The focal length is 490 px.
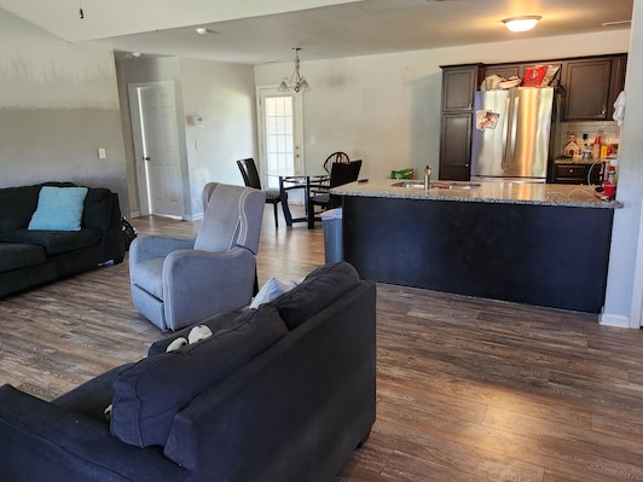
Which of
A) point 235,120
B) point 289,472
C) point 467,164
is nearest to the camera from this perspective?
point 289,472

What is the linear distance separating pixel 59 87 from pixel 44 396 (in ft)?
12.6

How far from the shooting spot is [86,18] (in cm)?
470

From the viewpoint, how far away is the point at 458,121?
6.15 m

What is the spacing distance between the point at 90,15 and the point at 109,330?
125 inches

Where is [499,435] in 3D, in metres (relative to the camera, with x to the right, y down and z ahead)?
(0.81, 0.88, 2.27)

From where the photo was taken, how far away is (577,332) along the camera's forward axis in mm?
3343

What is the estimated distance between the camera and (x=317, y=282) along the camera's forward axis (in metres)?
1.86

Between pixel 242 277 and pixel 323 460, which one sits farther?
pixel 242 277

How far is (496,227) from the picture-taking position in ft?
12.4

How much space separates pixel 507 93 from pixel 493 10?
1.52m

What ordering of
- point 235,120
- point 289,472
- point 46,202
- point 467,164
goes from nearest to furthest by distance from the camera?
1. point 289,472
2. point 46,202
3. point 467,164
4. point 235,120

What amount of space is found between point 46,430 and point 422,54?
675 centimetres

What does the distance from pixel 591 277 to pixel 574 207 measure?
0.52m

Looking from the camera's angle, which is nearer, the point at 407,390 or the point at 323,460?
the point at 323,460

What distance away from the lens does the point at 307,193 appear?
6519 millimetres

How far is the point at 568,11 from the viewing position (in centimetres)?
445

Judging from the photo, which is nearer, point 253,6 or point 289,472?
point 289,472

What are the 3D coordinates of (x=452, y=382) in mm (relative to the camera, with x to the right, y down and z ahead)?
(713, 771, 2718)

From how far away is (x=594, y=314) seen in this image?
143 inches

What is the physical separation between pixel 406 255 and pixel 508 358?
1362 millimetres

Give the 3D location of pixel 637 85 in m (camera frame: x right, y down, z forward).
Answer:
(1.98, -0.98, 3.12)

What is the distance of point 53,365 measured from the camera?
2.91m
